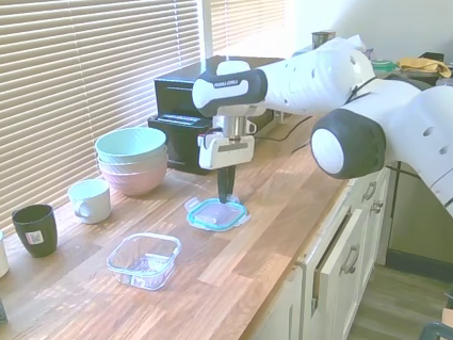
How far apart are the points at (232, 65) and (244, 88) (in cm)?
22.9
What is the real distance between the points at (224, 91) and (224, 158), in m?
0.237
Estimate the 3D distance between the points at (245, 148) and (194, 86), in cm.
25.8
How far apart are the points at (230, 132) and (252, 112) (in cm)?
9.6
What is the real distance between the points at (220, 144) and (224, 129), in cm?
3.9
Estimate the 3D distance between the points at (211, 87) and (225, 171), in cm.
25.7
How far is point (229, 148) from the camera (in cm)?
104.3
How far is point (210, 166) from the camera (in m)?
0.989
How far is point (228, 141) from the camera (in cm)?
102.7
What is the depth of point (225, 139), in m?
1.017
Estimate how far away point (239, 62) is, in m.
0.980
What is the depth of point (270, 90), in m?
0.735
